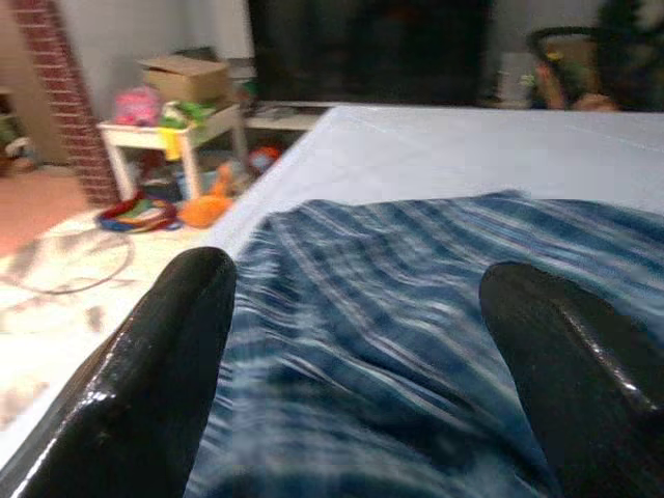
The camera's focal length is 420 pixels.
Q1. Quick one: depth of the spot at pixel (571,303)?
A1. About 0.073 m from the camera.

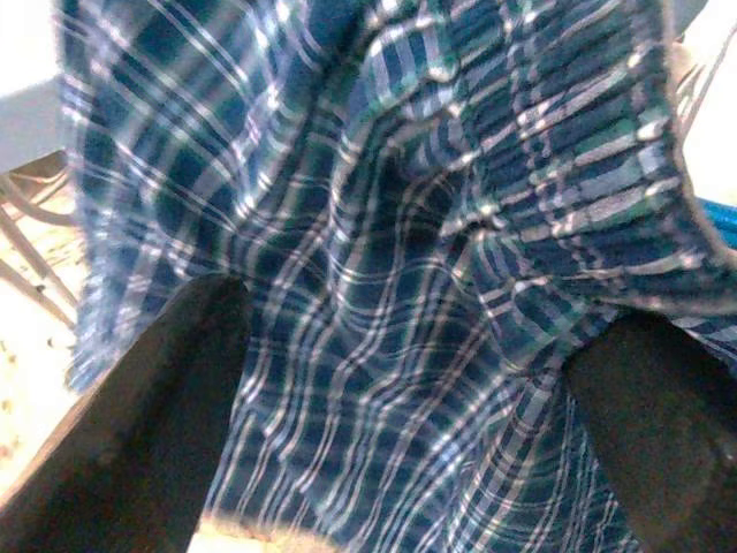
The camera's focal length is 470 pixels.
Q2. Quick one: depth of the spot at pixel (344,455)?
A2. About 0.123 m from the camera.

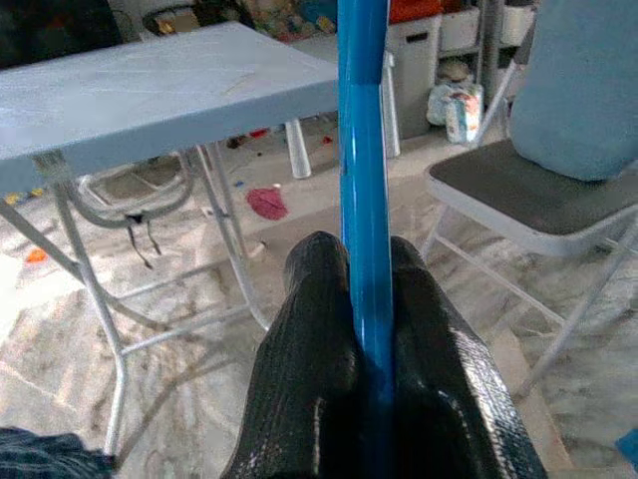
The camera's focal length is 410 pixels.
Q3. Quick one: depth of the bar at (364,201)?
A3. About 0.068 m from the camera.

